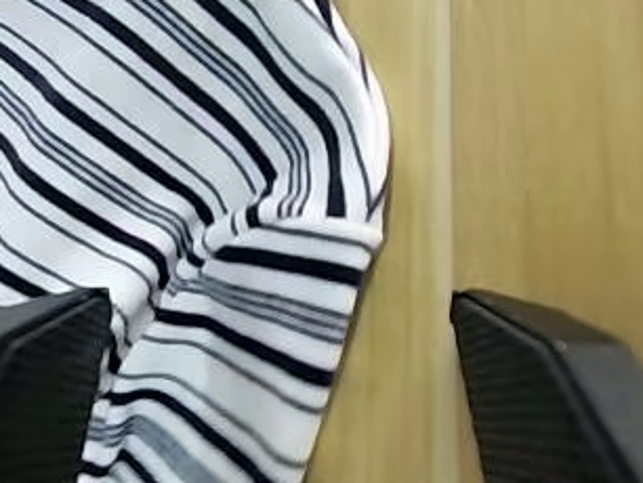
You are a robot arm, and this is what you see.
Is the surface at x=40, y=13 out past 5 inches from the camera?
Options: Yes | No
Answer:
Yes
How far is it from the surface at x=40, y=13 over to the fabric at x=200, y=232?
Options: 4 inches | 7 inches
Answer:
4 inches
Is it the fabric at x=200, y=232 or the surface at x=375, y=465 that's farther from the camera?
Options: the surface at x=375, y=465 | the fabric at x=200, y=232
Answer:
the fabric at x=200, y=232
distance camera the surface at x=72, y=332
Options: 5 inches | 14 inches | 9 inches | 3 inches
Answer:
3 inches
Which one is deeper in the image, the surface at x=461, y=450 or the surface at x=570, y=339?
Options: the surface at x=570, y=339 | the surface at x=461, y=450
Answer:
the surface at x=461, y=450
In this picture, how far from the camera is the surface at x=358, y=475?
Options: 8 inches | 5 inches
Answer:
5 inches
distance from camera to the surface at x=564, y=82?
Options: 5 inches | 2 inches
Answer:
5 inches
